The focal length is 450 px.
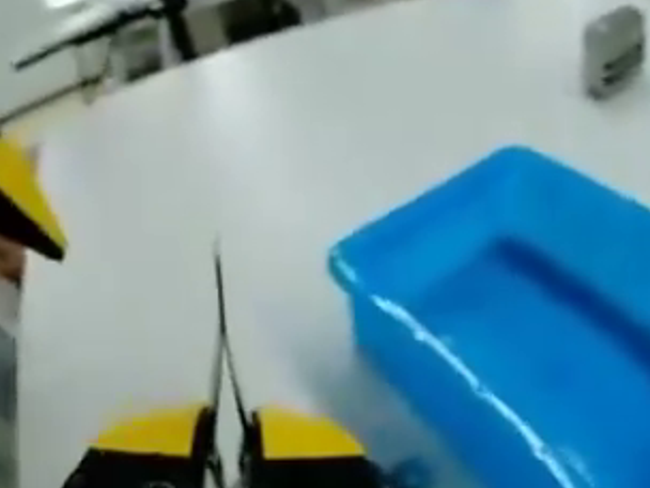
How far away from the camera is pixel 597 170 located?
0.918 feet

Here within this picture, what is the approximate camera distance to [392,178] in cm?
31.2

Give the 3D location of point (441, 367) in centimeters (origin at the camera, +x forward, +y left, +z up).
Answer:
(14.0, -3.9, -4.0)

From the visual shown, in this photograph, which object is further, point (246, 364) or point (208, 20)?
point (208, 20)

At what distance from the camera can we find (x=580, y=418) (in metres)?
0.154

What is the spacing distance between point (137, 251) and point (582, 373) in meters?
0.271

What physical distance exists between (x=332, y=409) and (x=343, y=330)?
1.72 inches

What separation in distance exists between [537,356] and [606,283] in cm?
4.9

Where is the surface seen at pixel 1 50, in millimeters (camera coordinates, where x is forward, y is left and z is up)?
(2949, 2795, 1665)

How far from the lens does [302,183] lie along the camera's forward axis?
0.326 meters

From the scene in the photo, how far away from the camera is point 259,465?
7.9 cm

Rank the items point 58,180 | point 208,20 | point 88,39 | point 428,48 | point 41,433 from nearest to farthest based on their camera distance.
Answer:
1. point 41,433
2. point 58,180
3. point 428,48
4. point 88,39
5. point 208,20

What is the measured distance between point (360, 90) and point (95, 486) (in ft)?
1.428

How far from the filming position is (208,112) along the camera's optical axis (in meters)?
0.465

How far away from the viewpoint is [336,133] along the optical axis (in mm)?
378

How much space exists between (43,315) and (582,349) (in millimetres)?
298

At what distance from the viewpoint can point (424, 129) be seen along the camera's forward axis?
0.359 m

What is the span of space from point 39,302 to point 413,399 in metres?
0.236

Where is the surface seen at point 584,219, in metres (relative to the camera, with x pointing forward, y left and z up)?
(0.188, -0.123, 0.007)

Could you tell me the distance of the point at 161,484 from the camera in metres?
0.066

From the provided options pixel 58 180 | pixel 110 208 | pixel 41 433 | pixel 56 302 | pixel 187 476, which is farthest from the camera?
pixel 58 180

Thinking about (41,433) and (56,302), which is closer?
(41,433)

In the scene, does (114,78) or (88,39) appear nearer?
(88,39)
